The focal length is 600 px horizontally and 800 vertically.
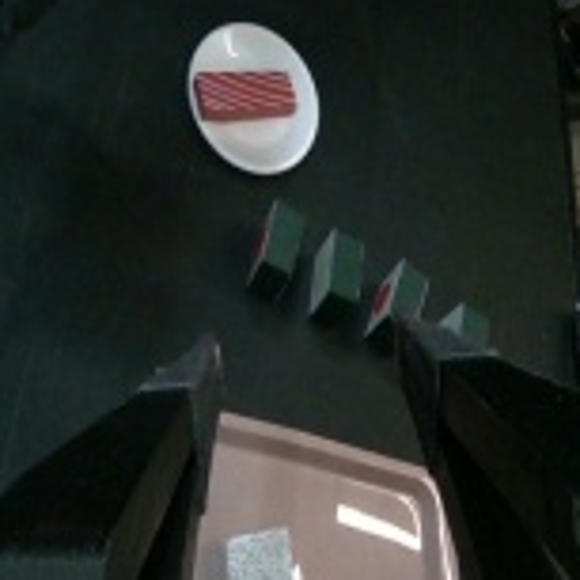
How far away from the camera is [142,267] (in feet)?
1.21

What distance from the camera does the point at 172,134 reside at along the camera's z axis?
39.6 cm

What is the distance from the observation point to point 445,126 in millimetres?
461

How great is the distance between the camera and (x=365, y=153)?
434 mm

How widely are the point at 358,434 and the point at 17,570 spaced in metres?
0.33

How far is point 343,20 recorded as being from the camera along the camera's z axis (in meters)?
0.46

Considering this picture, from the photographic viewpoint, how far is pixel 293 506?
359mm

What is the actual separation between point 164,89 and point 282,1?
11.3 cm

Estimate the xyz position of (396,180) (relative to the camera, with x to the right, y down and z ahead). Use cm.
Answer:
(7.8, -6.1, 43.6)

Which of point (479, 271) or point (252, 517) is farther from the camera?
point (479, 271)

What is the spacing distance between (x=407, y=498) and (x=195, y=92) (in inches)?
9.72

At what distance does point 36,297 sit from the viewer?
0.34 m

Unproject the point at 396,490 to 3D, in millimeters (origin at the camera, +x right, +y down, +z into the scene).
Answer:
(68, 97, 383)

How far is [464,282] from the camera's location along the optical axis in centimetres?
43.3

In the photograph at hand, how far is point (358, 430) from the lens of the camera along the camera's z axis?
0.39 meters

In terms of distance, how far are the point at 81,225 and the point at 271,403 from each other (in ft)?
0.47

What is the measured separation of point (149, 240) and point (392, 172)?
0.18 m

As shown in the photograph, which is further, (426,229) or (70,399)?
(426,229)

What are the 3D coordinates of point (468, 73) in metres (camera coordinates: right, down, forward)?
(0.147, -0.134, 0.484)

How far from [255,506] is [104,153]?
0.19m
